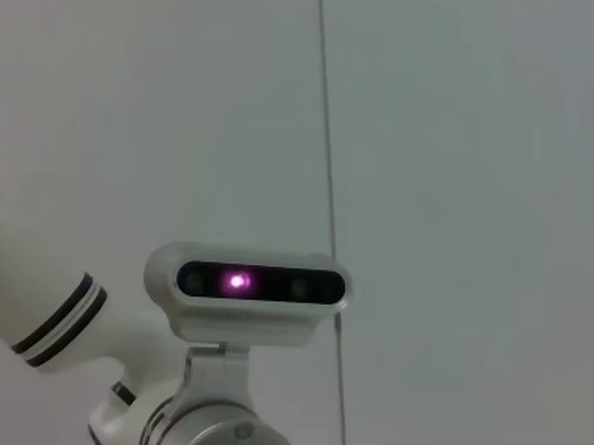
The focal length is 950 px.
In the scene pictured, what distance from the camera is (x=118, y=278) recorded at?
81.0 cm

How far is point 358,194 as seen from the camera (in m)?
0.833

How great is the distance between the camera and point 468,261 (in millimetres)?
850

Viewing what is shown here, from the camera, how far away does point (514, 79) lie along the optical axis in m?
0.848

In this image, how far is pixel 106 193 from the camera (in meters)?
0.804

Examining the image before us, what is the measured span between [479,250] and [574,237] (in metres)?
0.092

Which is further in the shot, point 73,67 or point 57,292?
point 73,67

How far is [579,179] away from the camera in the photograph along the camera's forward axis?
862mm

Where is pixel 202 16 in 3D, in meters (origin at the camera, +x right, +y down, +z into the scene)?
(-0.079, -0.173, 0.806)

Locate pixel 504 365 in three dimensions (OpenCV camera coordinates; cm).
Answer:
(18.9, 13.0, 86.0)

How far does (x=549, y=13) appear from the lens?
85.0 cm

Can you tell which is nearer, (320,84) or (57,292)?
(57,292)

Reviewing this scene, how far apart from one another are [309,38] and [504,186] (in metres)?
0.220

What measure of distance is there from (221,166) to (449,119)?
0.207 m

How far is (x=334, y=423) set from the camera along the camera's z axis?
84.1 centimetres

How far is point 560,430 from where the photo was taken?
2.856 feet

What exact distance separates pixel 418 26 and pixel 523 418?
14.48 inches

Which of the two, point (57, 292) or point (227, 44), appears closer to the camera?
point (57, 292)

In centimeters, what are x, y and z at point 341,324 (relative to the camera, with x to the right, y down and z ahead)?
(3.9, 8.9, 83.7)

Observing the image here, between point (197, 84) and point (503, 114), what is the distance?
27.3cm

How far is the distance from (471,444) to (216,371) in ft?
1.530
